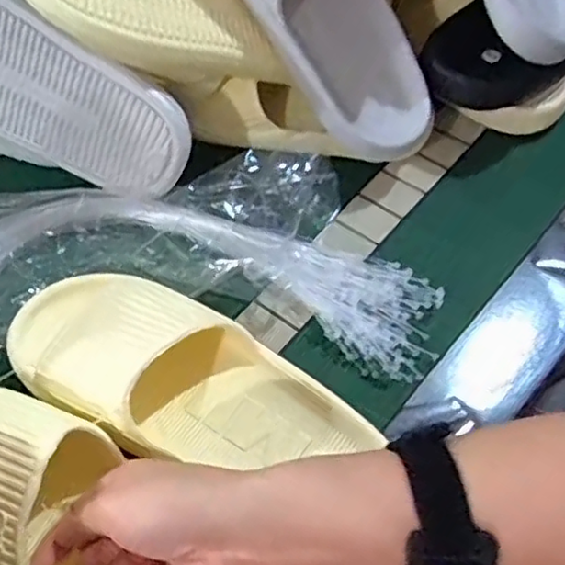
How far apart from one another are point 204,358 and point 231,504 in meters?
0.158

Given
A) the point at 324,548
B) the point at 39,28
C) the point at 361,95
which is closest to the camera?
the point at 324,548

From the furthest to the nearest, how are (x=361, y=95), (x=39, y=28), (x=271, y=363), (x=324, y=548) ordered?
(x=361, y=95)
(x=39, y=28)
(x=271, y=363)
(x=324, y=548)

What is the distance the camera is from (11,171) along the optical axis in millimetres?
509

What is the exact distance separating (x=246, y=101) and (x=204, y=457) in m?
0.280

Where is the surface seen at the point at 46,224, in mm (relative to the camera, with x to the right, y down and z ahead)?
(-172, -42, 463)

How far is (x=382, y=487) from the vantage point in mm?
278

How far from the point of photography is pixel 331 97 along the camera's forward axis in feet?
1.589

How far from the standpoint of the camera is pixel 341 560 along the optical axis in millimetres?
275

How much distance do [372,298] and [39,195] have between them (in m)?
0.255

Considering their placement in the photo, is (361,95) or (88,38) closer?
(88,38)

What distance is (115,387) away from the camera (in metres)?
0.353

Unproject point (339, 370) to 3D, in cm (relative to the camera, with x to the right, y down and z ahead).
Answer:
(3.7, 5.9, 44.0)

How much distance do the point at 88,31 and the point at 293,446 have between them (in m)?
0.293

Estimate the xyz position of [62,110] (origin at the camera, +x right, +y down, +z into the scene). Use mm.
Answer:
(-160, -125, 471)

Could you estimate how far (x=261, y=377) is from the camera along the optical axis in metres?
0.409

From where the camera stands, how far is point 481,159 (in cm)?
54.6

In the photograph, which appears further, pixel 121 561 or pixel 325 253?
pixel 325 253

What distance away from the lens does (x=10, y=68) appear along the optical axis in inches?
18.45

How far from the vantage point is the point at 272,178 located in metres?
0.486

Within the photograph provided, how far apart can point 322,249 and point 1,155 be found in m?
0.273

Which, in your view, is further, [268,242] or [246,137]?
[246,137]

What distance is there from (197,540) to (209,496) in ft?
0.068
